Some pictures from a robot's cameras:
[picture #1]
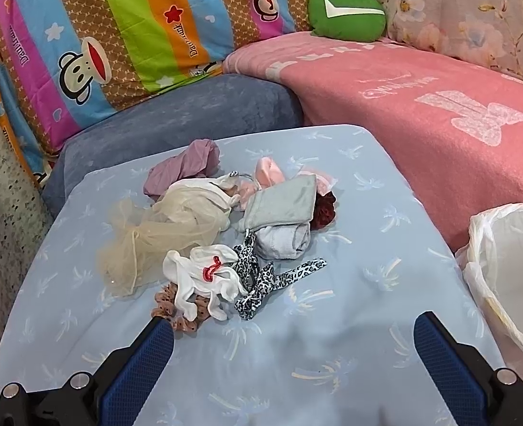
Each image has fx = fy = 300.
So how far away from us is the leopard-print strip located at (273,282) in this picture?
I'd say 29.4 centimetres.

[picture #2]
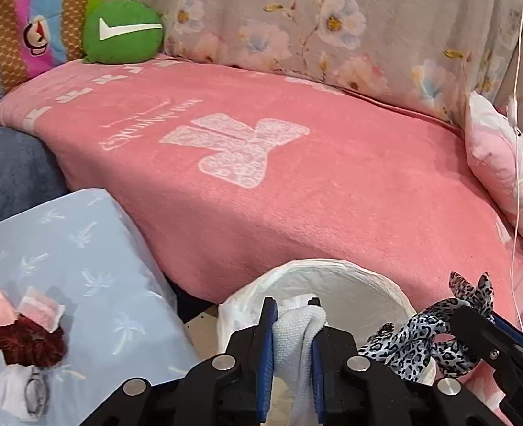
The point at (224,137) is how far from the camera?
About 53.8 centimetres.

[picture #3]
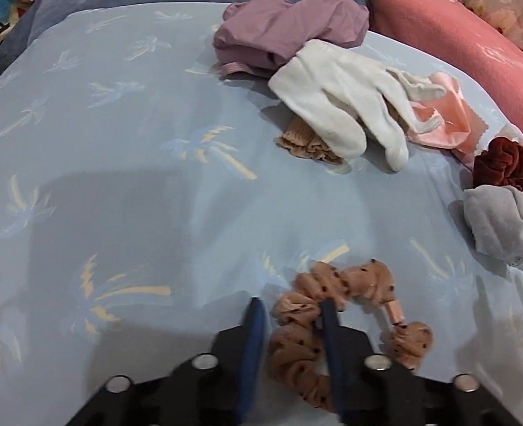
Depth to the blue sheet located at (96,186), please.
14.4 centimetres from the camera.

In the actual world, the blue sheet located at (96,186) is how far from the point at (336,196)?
Around 13.5 centimetres, point to point.

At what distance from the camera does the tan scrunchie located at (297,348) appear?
Close to 10.8 centimetres.

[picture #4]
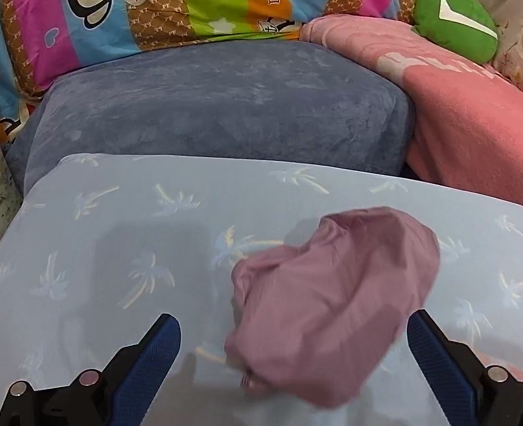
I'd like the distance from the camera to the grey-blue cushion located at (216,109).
Its depth is about 40.0 centimetres.

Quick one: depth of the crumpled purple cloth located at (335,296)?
Approximately 12.7 centimetres.

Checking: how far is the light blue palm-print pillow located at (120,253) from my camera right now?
21.7 centimetres or so.

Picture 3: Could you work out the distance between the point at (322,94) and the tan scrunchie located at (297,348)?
My estimate is 13.8 centimetres.

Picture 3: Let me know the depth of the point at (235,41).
Estimated at 17.6 centimetres.

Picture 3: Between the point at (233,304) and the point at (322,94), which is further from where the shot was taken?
It would be the point at (322,94).

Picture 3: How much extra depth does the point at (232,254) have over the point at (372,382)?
Estimated 6.9 centimetres.

